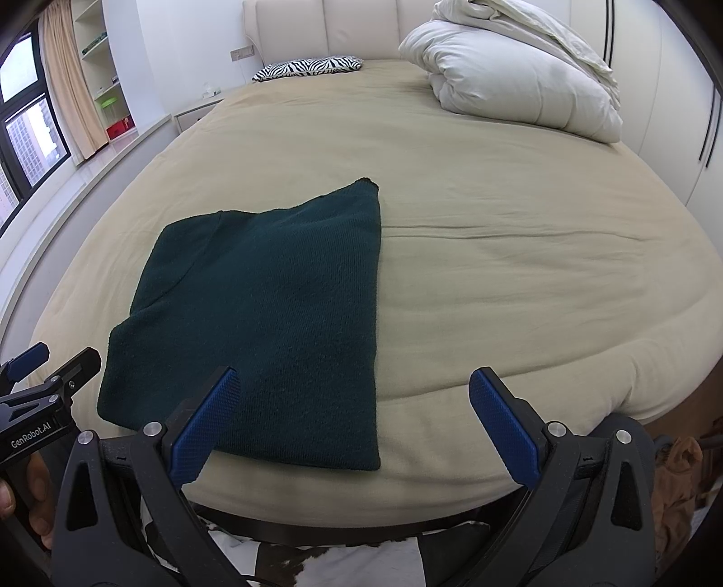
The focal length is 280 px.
[request] Please identify which of the surface at <256, 189> and the surface at <115, 310> is nearest the camera.
[reply] surface at <115, 310>
[request] Please identify which of the surface at <484, 316> and the surface at <179, 176> is nearest the camera.
[reply] surface at <484, 316>
[request] Please identify which of the surface at <250, 446> and the surface at <201, 75> is nearest the camera.
[reply] surface at <250, 446>
[request] How far from the camera would you say the surface at <408, 189> is? Measure in cm. Number only.
[reply] 34.4
[request] Checking: how far is the surface at <408, 189> from the surface at <250, 446>? Measure in cm. Number only.
[reply] 33.2
